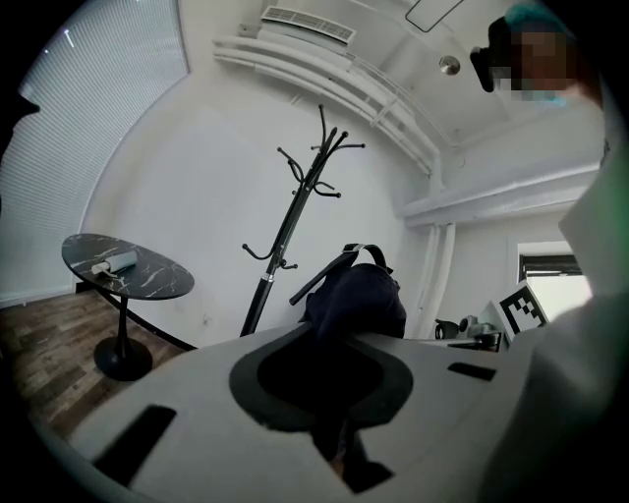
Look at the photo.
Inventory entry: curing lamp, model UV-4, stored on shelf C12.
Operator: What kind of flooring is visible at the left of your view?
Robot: Wood-look planks
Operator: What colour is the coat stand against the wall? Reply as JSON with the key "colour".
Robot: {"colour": "black"}
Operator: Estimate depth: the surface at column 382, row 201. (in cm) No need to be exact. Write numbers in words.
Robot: one hundred fifty centimetres
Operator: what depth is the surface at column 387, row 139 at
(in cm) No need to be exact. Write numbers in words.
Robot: one hundred fifty-six centimetres
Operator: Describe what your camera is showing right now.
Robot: A wide-angle view of a white-walled room shows a black coat stand, a small round table with a marble-look top, a dark bag on a pale surface, and a person partly visible at the upper right.
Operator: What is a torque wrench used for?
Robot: A torque wrench is used to tighten a bolt or nut to a specific torque.
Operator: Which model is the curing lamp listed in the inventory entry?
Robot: The curing lamp is listed as model UV-4.
